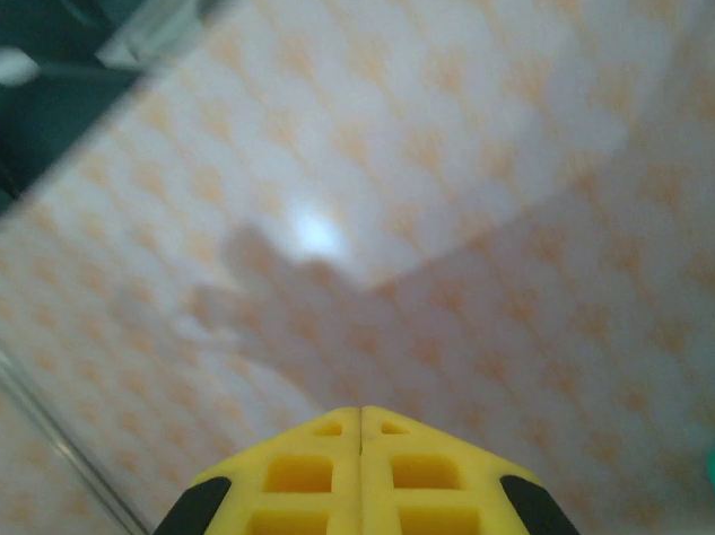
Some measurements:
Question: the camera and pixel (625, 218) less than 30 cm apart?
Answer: no

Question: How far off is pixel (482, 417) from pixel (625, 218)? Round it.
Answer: approximately 34 cm

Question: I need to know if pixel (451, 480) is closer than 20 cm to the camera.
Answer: yes

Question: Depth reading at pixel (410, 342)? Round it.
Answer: approximately 64 cm

